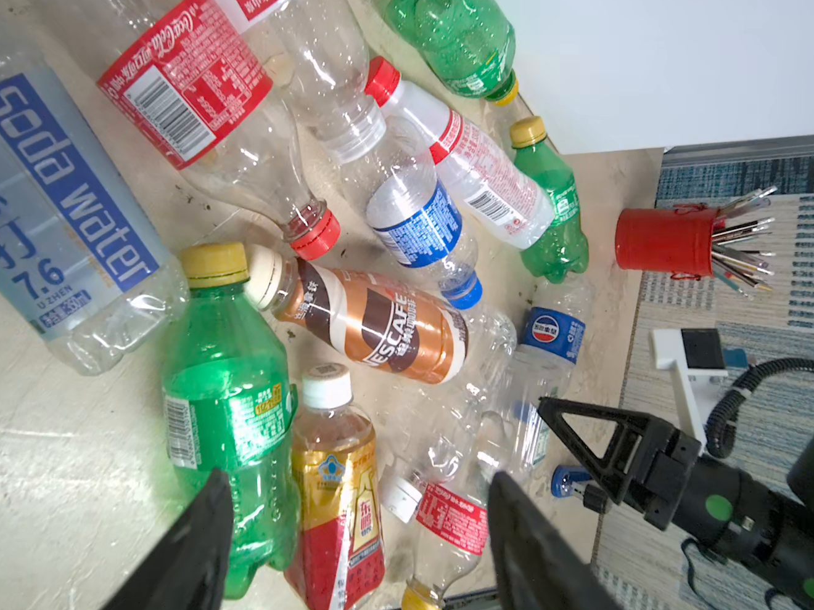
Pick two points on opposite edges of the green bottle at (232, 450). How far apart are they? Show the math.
Actual span ≈ 15.9 cm
Edge pixels: (216, 244), (244, 593)
Apparent span = √((244 - 216)² + (593 - 244)²) = 350 px
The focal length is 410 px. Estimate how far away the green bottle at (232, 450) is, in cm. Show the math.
Distance = focal length × actual span / apparent span = 410 × 15.9 / 350 = 18.6 cm
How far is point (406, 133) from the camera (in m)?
0.266
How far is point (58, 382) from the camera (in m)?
0.193
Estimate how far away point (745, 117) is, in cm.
35.0
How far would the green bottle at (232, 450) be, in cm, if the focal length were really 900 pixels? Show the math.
Distance = focal length × actual span / apparent span = 900 × 15.9 / 350 = 40.9 cm
